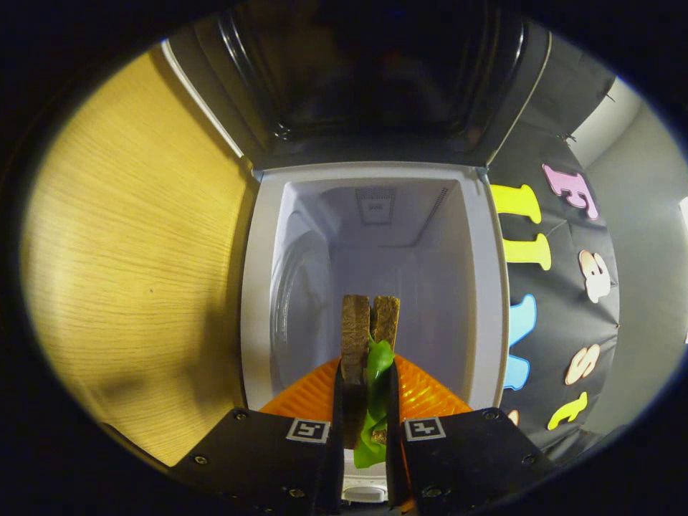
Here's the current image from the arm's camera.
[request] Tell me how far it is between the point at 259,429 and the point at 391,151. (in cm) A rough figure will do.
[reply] ~24 cm
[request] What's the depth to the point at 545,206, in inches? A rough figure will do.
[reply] ~24 in
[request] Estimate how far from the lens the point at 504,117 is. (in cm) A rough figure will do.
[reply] ~11 cm
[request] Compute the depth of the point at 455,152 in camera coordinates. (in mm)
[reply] ~174 mm
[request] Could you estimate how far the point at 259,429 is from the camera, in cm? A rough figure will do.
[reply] ~6 cm
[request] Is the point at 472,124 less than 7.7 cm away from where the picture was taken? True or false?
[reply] false
